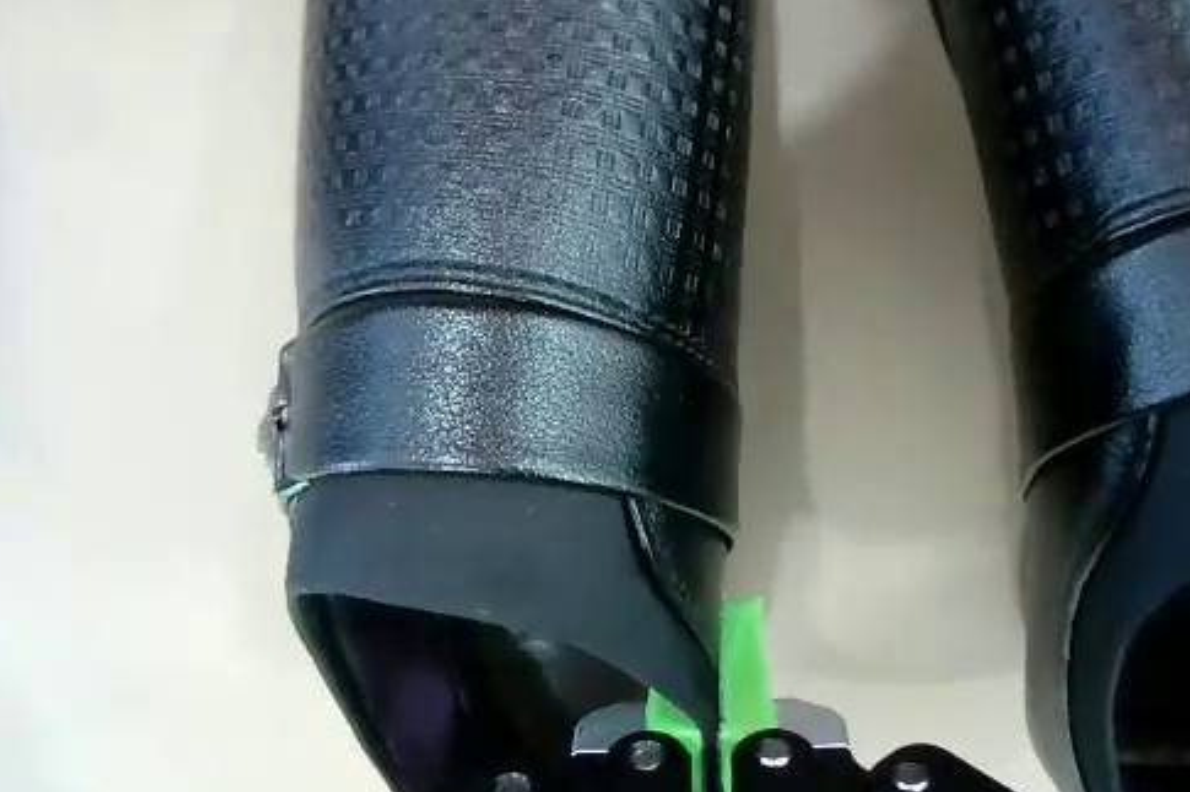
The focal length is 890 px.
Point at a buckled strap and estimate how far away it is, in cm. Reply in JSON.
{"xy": [413, 386], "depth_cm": 10.7}
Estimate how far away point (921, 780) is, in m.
0.099
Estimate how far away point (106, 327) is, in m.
0.207
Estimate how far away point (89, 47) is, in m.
0.173
